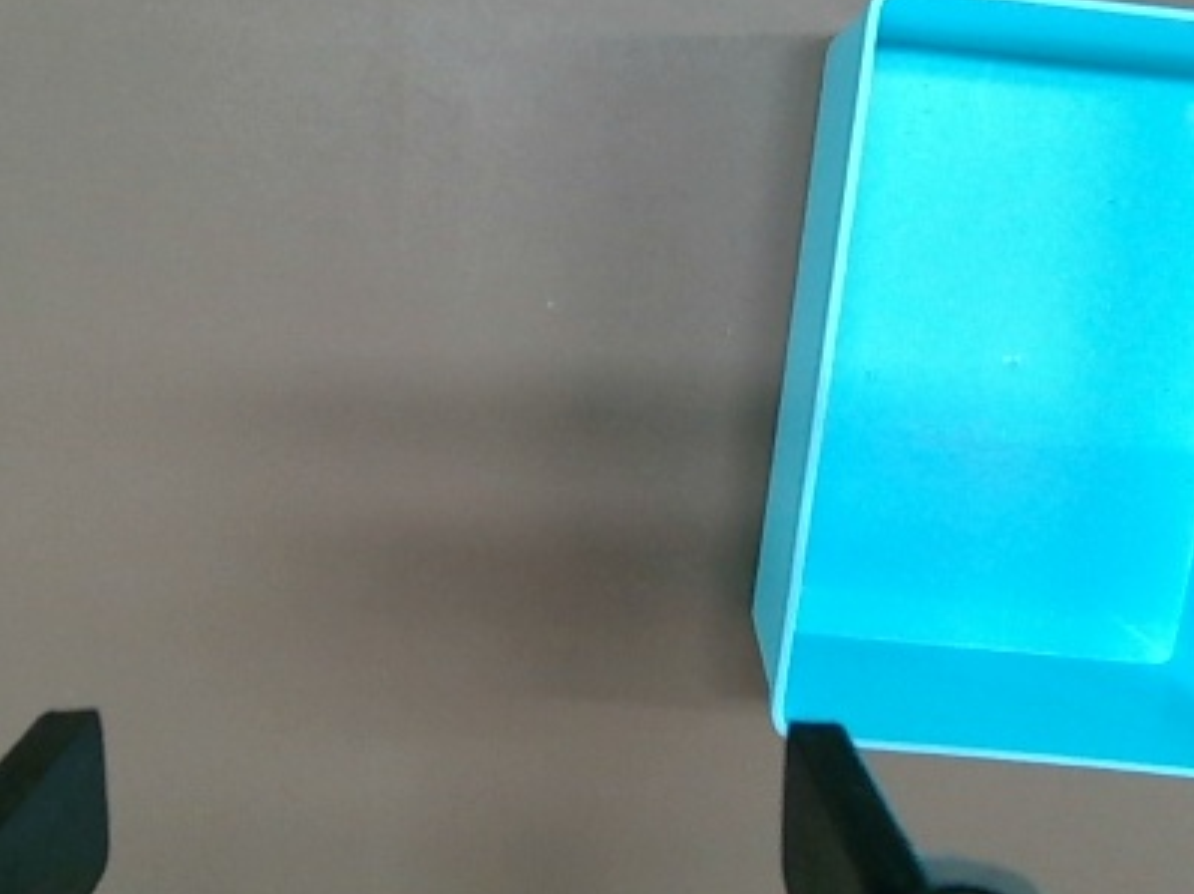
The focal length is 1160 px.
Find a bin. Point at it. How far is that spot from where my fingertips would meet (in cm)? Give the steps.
Where the fingertips would meet: pixel (455, 748), depth ~ 16.4 cm
Bin: pixel (1060, 351), depth ~ 56.0 cm
Ahead = object depth - fingertip depth = 56.0 - 16.4 = 39.6 cm
Right of the fingertips ~ 26.8 cm
Down from the fingertips ~ -4.8 cm
Total distance = sqrt(ahead**2 + right**2 + down**2) = sqrt(39.6**2 + 26.8**2 + (-4.8)**2) = 48.1 cm
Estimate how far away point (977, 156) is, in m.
0.547
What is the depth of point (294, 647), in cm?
58.4
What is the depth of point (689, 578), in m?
0.577
